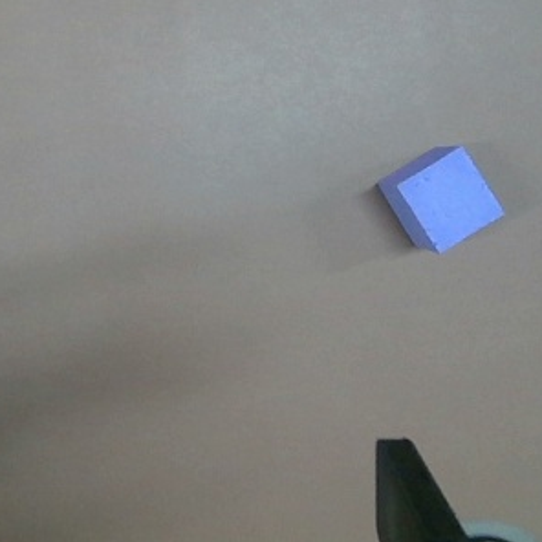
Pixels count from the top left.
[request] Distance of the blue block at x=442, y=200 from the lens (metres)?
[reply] Around 0.529 m.
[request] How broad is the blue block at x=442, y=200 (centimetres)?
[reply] Maybe 6.8 cm.
